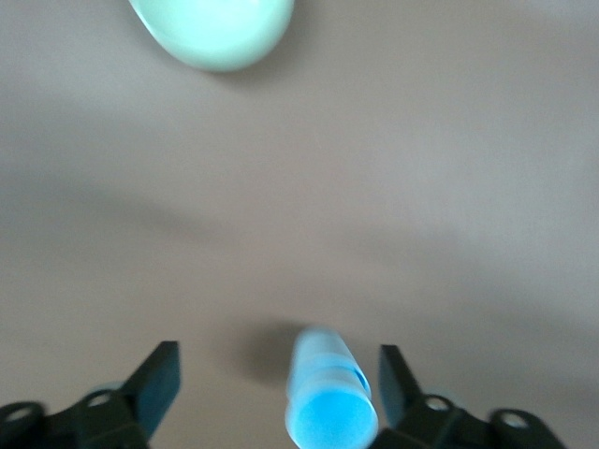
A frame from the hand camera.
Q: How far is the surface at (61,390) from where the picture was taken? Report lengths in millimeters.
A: 423
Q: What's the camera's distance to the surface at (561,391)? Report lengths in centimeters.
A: 45.3
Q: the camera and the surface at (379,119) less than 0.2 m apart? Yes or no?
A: No
